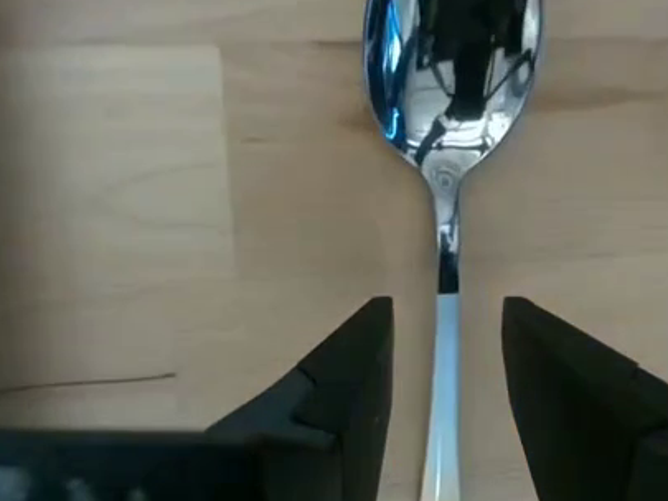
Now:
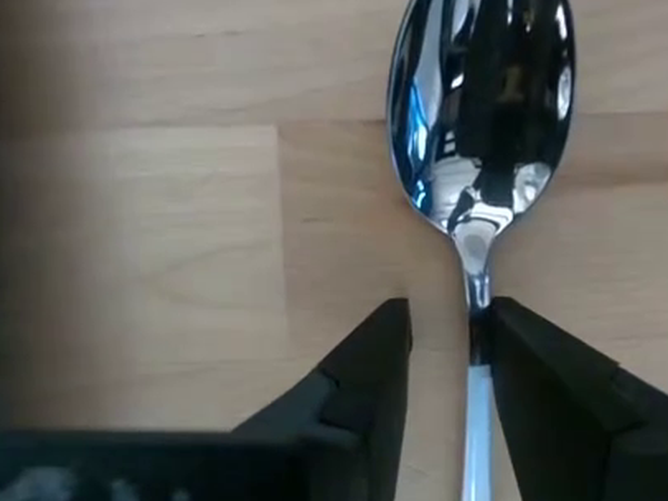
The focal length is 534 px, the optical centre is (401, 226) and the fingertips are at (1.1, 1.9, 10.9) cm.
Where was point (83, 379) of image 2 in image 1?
[22, 300]
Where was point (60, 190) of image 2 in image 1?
out of view
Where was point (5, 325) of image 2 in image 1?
out of view
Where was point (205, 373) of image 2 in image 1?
[149, 294]
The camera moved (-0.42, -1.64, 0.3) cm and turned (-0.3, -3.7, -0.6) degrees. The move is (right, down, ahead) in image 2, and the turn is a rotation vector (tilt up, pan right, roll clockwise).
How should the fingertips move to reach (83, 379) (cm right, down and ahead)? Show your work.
In image 1: (22, 300)
Lens distortion: small
With the camera's turn undone = (22, 300) rotated by (0.3, 3.7, 0.6) degrees = (71, 290)
Parallax in y = 290 - 379 = -89 px
Pixels from centre = 290 - 226 = 64 px
Depth = (focal length * move down - pixels from centre * move ahead) / parallax = (534 * (-1.64) - 64 * 0.3) / (-89) = (-875.76 - 19.2) / (-89) = -894.96 / (-89) = 10.1 cm
Right of the camera = (x - centre x) * depth / focal length = (83 - 401) * 10.1 / 534 = -6.0 cm
Down from the camera = (y - centre y) * depth / focal length = (379 - 226) * 10.1 / 534 = 2.9 cm
From the fingertips = (right, down, depth) - fingertips = (-6.0, 2.9, 10.1) - (1.1, 1.9, 10.9) = (-7.1, 1.0, -0.8) cm
If I closed now, would that point be between the fingertips? no
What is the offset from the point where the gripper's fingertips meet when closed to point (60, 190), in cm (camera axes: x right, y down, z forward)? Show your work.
In image 1: out of view, so can't triangulate
Estimated depth ~ 9.9 cm
Right of the camera = (x - centre x) * depth / focal length = (60 - 401) * 9.9 / 534 = -6.3 cm
Down from the camera = (y - centre y) * depth / focal length = (190 - 226) * 9.9 / 534 = -0.7 cm
From the fingertips = (right, down, depth) - fingertips = (-6.3, -0.7, 9.9) - (1.1, 1.9, 10.9) = (-7.4, -2.6, -1.0) cm
If I closed now, would that point be between the fingertips? no
